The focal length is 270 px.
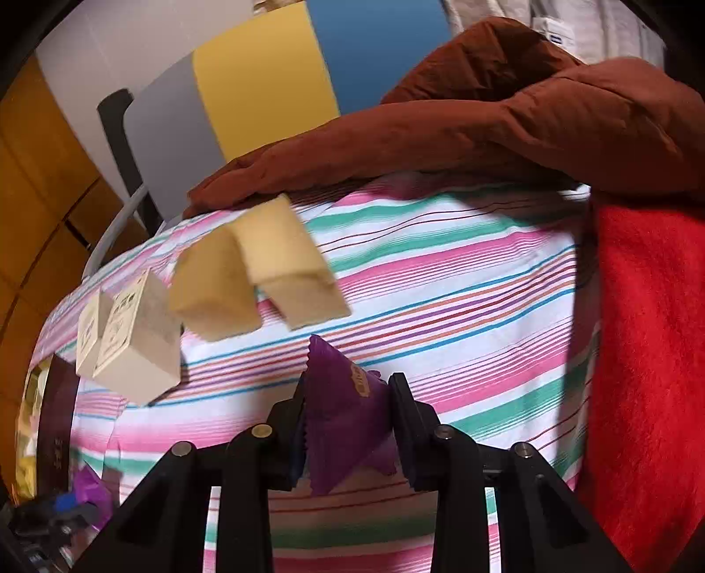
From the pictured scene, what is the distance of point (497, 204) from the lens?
0.663ft

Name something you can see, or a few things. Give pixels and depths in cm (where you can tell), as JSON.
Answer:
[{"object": "red blanket", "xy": [648, 353]}, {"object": "brown jacket", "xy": [463, 132], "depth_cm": 14.6}, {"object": "sponges", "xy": [256, 273], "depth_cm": 14.0}]

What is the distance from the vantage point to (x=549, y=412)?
112 millimetres

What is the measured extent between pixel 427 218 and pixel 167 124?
930mm

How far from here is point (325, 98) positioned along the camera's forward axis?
57.7cm

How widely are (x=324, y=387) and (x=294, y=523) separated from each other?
0.093 metres

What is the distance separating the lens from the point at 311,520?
0.365 ft

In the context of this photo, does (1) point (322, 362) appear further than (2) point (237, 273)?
No

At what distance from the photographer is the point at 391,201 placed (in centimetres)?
22.5

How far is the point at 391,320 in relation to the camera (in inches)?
6.64

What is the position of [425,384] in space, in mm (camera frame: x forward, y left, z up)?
(143, -41, -42)

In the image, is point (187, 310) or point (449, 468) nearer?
point (449, 468)

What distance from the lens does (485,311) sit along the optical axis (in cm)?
15.6

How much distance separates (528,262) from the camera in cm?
16.3

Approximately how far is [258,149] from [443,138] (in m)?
0.339

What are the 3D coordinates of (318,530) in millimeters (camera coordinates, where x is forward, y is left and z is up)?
(107, 17, -117)

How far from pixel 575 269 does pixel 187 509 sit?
23.3 cm

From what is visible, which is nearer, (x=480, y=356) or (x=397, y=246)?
(x=480, y=356)
